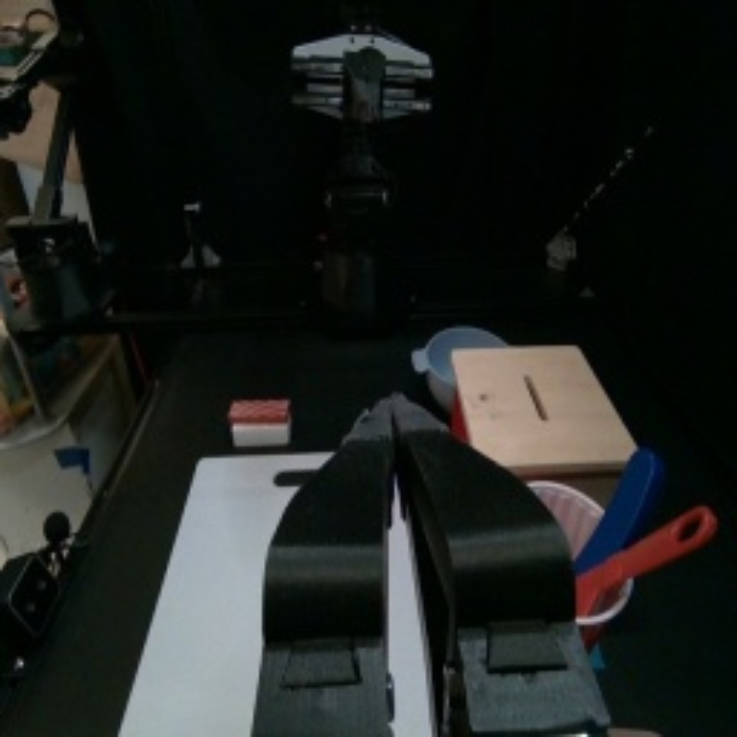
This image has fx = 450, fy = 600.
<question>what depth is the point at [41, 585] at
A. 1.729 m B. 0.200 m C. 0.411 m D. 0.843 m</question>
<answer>C. 0.411 m</answer>
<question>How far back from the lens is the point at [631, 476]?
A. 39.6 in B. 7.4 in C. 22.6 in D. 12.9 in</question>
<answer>D. 12.9 in</answer>
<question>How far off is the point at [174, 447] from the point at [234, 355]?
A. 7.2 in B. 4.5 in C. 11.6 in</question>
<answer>A. 7.2 in</answer>
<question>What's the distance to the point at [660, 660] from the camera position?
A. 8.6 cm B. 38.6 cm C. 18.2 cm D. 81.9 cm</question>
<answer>B. 38.6 cm</answer>
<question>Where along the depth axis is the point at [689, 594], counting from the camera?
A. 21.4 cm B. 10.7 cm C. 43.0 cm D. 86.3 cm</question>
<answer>C. 43.0 cm</answer>
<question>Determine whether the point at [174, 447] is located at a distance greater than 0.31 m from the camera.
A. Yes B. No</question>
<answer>A. Yes</answer>
